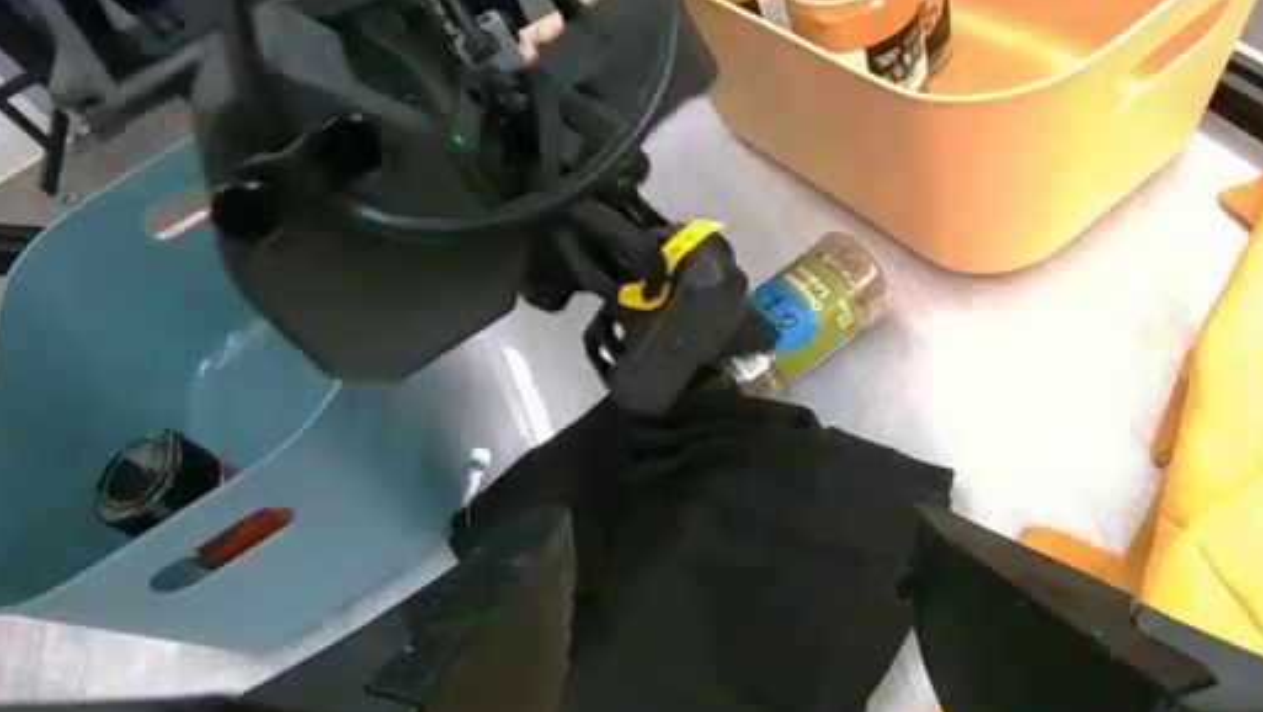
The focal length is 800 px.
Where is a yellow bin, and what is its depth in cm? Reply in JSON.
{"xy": [983, 166], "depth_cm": 29.8}
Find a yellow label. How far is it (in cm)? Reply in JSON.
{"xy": [688, 240], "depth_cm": 24.0}
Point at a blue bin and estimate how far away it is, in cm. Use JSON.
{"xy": [134, 353], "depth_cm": 47.6}
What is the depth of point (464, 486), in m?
0.400
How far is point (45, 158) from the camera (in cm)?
291.6
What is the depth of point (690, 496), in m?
0.308
